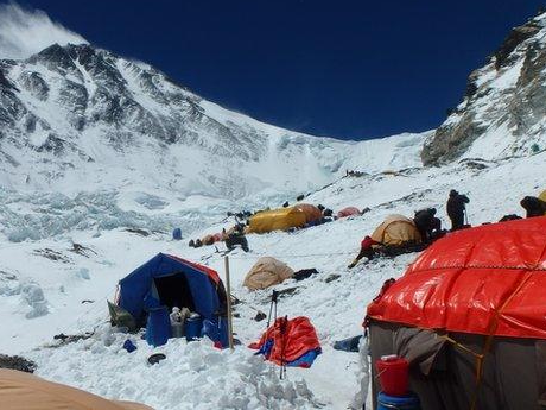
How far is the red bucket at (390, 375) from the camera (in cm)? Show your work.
Opposite edges: (393, 354), (393, 396)
Actual size ≈ 35.4 cm
Size in the image = 396 − 354 = 42 px
Focal length ≈ 570 px
Distance from the camera = focal length × actual size ÷ size in the image = 570 × 35.4 ÷ 42 = 480.4 cm
